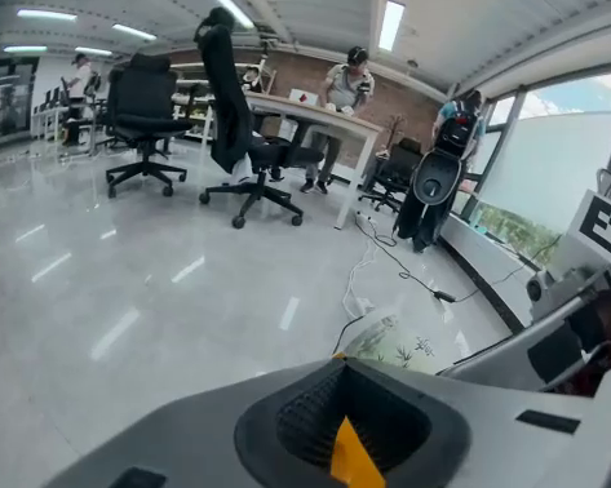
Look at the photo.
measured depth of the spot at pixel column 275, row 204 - 1.61 metres
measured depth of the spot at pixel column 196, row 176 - 1.86 metres
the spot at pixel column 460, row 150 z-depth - 1.25 metres
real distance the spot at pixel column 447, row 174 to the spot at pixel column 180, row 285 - 1.88 metres
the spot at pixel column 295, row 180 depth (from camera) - 2.94 metres
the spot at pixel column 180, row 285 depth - 0.62 metres
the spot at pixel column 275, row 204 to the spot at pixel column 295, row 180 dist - 1.48 metres
